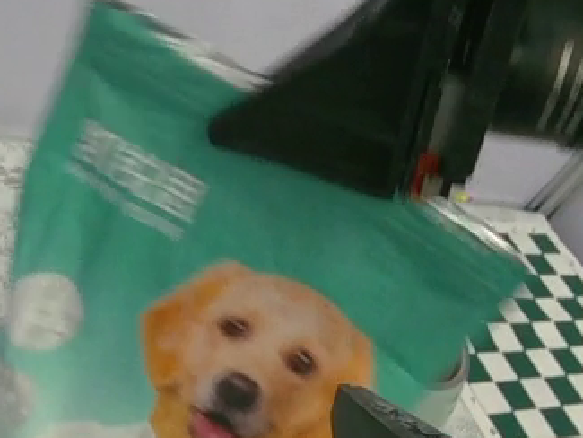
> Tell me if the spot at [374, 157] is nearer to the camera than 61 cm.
Yes.
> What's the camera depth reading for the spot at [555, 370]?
93.0 cm.
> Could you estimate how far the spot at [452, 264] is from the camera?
34.4 cm.
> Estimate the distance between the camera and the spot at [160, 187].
35.4 cm.
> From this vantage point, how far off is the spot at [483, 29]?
27.7 cm.
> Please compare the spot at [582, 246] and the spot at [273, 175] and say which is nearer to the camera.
The spot at [273, 175].
